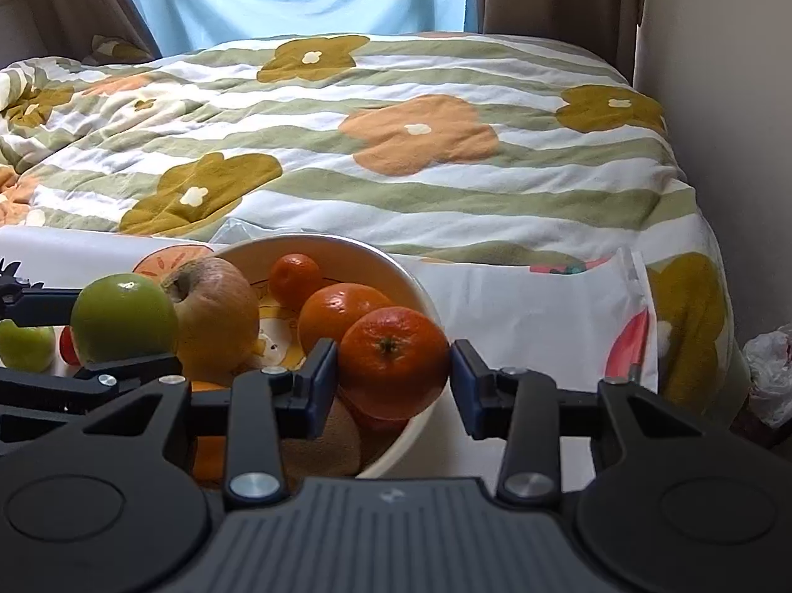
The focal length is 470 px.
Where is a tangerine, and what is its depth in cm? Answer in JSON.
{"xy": [393, 362], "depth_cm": 12.8}
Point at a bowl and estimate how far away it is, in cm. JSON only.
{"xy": [345, 260], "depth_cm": 32.4}
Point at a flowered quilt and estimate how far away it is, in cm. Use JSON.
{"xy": [501, 149], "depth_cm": 79.5}
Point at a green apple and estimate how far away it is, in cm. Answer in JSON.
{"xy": [121, 317], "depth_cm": 17.5}
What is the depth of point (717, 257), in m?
0.547
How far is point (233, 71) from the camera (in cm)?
116.3
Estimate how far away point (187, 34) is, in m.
1.555
